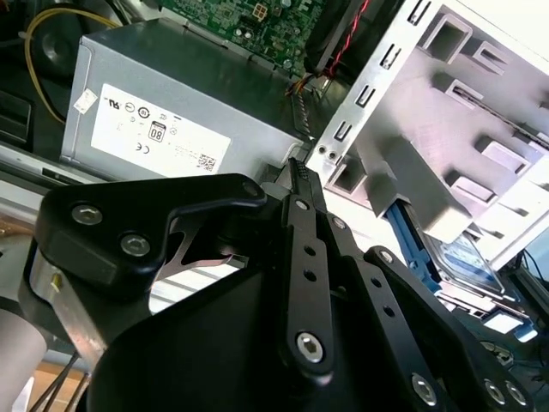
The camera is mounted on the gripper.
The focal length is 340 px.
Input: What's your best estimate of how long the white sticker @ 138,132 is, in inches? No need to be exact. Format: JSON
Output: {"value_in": 3}
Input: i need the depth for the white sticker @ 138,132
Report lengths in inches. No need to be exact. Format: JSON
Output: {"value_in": 8}
